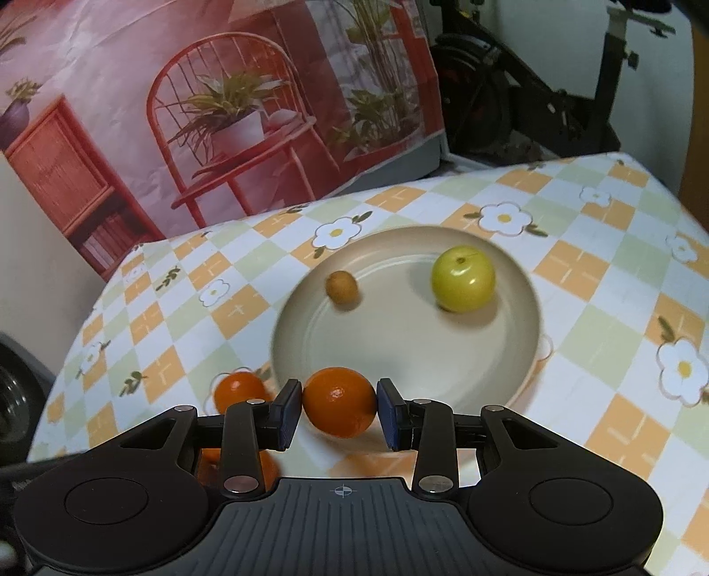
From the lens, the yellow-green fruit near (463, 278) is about twenty-one centimetres away.
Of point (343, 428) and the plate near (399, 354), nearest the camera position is point (343, 428).
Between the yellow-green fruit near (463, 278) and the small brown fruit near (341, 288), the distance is ten centimetres.
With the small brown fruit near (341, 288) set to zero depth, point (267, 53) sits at thirty-eight centimetres.
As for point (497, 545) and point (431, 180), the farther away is point (431, 180).
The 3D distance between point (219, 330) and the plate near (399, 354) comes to nineteen centimetres.
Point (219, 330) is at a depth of thirty-two centimetres.
